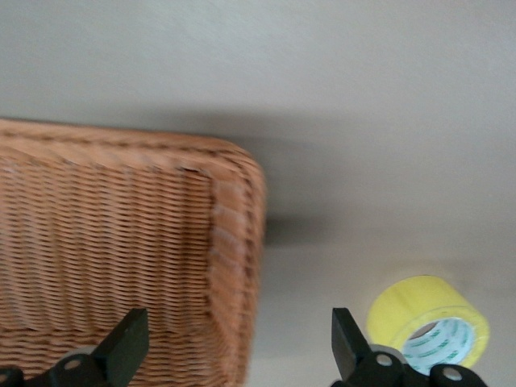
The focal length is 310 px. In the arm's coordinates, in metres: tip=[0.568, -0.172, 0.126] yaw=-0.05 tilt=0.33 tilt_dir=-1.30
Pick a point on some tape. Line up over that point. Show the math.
Tape: pixel (420, 318)
Spot straight below the gripper: (235, 237)
Error right in the picture ≈ 0.174 m
Error up in the picture ≈ -0.106 m
Picture right, in the arm's axes = (cos(yaw), sin(yaw)) = (cos(-0.05), sin(-0.05)) = (0.999, -0.050)
Picture up, in the arm's axes = (-sin(yaw), cos(yaw)) = (0.050, 0.999)
Move = error right * picture right + error up * picture up = 0.174 * (0.999, -0.050) + (-0.106) * (0.050, 0.999) = (0.169, -0.115) m
New position = tip + move = (0.568, -0.172) + (0.169, -0.115) = (0.737, -0.287) m
Length of the move = sqrt(0.169^2 + (-0.115)^2) = 0.204 m
Lined up to begin with (within 0.02 m)? 0.204 >= 0.02, so no
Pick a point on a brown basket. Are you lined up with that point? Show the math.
Brown basket: pixel (121, 221)
Spot straight below the gripper: (235, 237)
Error right in the picture ≈ -0.096 m
Error up in the picture ≈ 0.000 m
Picture right, in the arm's axes = (cos(yaw), sin(yaw)) = (cos(-0.05), sin(-0.05)) = (0.999, -0.050)
Picture up, in the arm's axes = (-sin(yaw), cos(yaw)) = (0.050, 0.999)
Move = error right * picture right + error up * picture up = -0.096 * (0.999, -0.050) + 0.000 * (0.050, 0.999) = (-0.096, 0.005) m
New position = tip + move = (0.568, -0.172) + (-0.096, 0.005) = (0.472, -0.167) m
Length of the move = sqrt((-0.096)^2 + 0.005^2) = 0.096 m
Lined up (within 0.02 m)? 0.096 >= 0.02, so no
